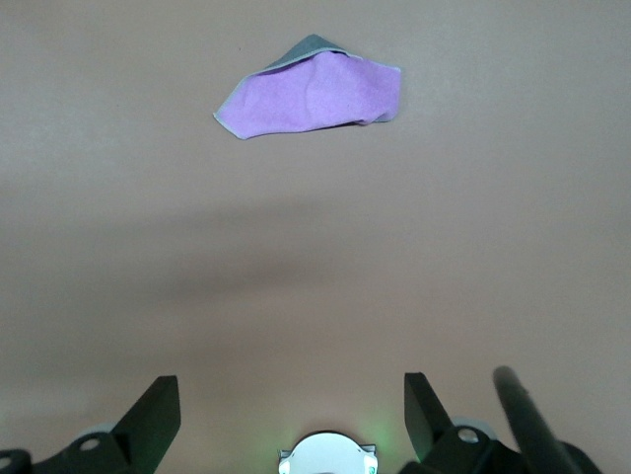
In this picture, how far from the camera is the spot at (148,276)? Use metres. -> It's roughly 0.642 meters from the lens.
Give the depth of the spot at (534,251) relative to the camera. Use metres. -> I'd say 0.613 meters.
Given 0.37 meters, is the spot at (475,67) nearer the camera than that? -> no
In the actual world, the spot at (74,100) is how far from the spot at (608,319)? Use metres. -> roughly 0.932 meters
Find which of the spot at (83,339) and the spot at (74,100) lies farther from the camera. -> Looks like the spot at (83,339).
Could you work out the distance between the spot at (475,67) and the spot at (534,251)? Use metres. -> Estimated: 0.301 meters.
